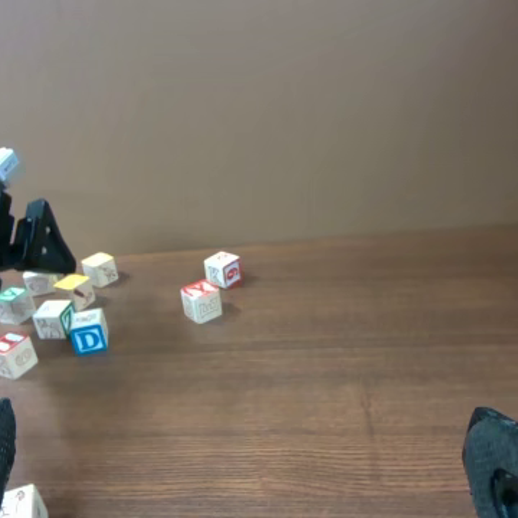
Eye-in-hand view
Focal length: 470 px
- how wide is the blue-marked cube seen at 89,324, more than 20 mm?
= Yes.
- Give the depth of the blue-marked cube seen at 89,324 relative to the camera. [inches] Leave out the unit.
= 17.2
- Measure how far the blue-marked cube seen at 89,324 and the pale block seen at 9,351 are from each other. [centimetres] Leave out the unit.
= 7.2
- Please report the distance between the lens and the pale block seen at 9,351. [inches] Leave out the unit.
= 16.3
